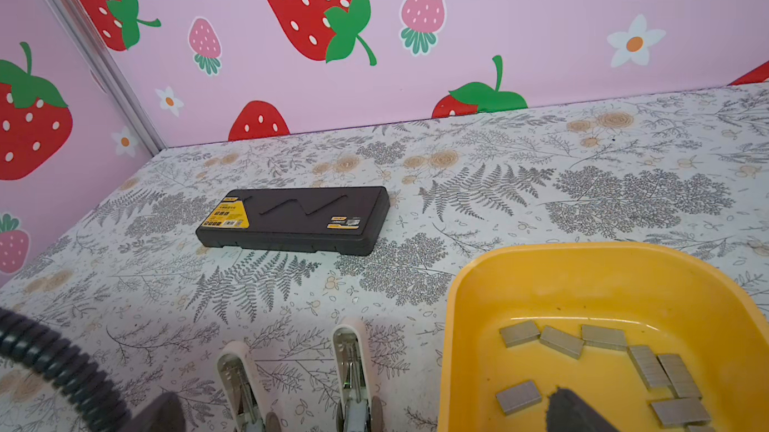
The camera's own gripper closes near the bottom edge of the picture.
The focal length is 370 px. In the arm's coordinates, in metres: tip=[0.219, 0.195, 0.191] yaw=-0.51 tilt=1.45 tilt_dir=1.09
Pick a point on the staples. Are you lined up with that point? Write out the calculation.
Staples: pixel (560, 340)
Where the gripper would land if lowered straight down: below the image
Error right in the image: about 0.102 m
Error up in the image: about 0.120 m
Image right, in the arm's axes = (cos(yaw), sin(yaw)) = (cos(-0.51), sin(-0.51)) = (0.873, -0.488)
Image up, in the arm's axes = (-sin(yaw), cos(yaw)) = (0.488, 0.873)
Move = error right * image right + error up * image up = 0.102 * (0.873, -0.488) + 0.120 * (0.488, 0.873) = (0.148, 0.055) m
New position = tip + move = (0.219, 0.195) + (0.148, 0.055) = (0.367, 0.250) m
Distance to move = sqrt(0.148^2 + 0.055^2) = 0.158 m
Lined up (within 0.02 m)? 0.158 >= 0.02, so no
